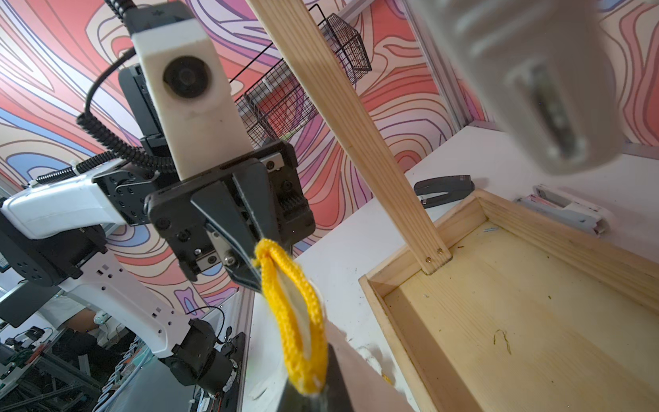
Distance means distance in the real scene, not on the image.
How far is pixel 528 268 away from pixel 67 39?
3.048ft

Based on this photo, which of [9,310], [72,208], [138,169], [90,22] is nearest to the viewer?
[138,169]

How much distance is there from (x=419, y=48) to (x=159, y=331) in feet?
2.653

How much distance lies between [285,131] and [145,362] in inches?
31.33

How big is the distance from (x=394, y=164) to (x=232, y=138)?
0.244 m

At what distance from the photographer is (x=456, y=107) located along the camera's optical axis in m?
0.723

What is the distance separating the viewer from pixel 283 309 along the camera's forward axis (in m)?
0.086

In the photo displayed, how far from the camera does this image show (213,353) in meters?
0.520

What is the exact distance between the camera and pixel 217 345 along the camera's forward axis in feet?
2.106

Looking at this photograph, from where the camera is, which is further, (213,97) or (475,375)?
(475,375)

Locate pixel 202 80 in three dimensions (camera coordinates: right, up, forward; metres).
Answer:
(-0.069, 0.063, 0.142)

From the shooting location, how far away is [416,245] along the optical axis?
0.414 meters

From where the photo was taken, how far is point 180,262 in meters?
0.190

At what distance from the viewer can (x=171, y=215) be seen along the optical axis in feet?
0.542

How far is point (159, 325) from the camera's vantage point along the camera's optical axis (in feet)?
1.463

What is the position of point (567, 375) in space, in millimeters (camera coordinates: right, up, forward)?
(223, -149, 260)

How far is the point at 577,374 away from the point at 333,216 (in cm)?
59.3

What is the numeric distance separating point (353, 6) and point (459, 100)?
1.137ft

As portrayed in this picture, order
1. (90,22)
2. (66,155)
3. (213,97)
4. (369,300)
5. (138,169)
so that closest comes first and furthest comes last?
(213,97), (138,169), (369,300), (90,22), (66,155)

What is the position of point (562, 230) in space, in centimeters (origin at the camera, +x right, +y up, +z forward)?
(26.2, -2.6, 31.3)

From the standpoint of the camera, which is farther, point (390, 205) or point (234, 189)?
point (390, 205)

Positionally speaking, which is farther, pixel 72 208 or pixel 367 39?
pixel 367 39

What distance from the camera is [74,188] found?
0.918ft
